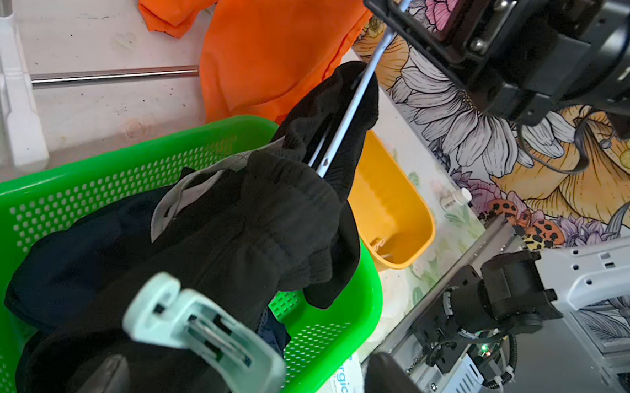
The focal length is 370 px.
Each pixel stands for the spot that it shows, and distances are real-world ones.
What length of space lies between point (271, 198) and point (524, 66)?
5.79 inches

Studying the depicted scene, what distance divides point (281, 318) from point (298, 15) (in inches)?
13.24

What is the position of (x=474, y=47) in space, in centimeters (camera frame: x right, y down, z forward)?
(8.5, -7.8, 21.7)

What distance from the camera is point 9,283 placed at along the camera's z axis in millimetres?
268

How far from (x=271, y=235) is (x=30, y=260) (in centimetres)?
24.6

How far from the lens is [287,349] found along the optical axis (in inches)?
16.42

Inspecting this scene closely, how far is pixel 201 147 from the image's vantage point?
404mm

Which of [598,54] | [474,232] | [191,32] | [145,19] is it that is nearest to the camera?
[598,54]

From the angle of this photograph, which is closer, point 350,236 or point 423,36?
point 423,36

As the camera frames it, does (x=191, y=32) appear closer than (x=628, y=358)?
Yes

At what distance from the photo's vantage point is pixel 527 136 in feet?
2.604

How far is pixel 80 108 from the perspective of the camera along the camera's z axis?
1.375 ft

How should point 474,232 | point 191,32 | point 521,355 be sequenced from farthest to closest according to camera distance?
1. point 474,232
2. point 521,355
3. point 191,32

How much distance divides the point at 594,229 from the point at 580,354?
0.211 m

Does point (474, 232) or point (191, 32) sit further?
point (474, 232)

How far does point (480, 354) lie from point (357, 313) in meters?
0.303

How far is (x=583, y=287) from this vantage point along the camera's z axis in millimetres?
488

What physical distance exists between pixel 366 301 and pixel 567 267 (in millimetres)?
249

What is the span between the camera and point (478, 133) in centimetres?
84.7

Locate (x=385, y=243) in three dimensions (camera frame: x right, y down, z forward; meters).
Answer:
(0.103, 0.067, 0.619)

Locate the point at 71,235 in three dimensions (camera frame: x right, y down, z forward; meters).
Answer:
(-0.211, 0.032, 0.293)

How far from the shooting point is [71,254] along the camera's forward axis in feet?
0.925

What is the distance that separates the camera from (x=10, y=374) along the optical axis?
262mm
